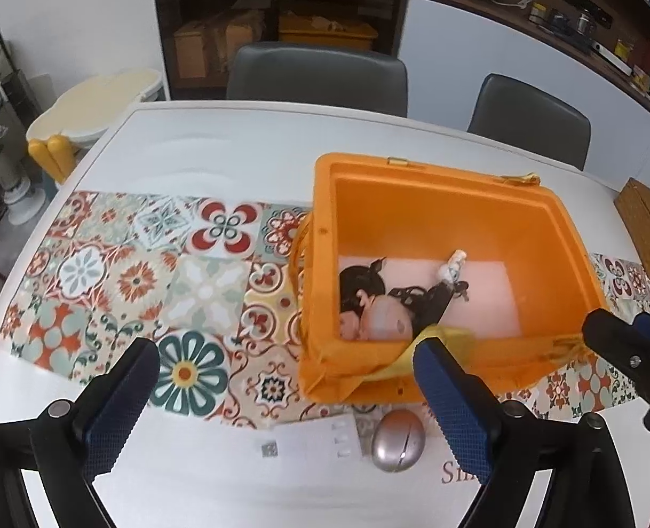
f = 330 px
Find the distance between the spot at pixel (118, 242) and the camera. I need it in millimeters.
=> About 381mm.
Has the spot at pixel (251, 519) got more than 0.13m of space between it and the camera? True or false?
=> true
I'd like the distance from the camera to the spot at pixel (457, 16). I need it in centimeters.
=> Its depth is about 75.4cm.
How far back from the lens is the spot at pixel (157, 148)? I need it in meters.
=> I'd estimate 0.502m.
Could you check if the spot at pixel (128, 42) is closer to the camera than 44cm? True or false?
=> false
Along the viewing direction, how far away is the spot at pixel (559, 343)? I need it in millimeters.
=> Its depth is about 208mm.
